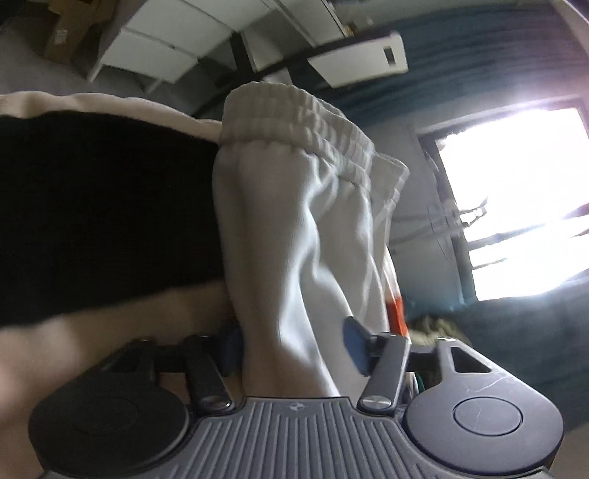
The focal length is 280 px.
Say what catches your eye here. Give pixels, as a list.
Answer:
- bright window (523, 199)

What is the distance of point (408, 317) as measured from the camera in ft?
4.46

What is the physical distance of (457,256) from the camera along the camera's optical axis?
145.3cm

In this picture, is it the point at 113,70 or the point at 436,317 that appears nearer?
the point at 113,70

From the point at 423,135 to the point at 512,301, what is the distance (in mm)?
1102

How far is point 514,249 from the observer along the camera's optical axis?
4.353 feet

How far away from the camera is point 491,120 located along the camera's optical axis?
4.068 ft

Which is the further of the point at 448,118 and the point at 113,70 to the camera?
the point at 448,118

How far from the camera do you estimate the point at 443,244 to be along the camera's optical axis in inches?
55.36

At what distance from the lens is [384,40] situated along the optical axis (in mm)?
679

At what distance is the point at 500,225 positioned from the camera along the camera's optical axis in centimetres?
137.1

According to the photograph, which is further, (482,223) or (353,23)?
(482,223)

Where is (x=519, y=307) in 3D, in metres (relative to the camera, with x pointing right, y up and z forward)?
(1.268, -0.285, 1.169)

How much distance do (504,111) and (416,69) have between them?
619mm

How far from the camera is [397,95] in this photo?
1267 mm

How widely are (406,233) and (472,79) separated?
1.02 m

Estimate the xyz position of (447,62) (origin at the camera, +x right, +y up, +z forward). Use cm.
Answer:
(86.2, 111.7, 109.9)

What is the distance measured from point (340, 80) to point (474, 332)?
1491 millimetres
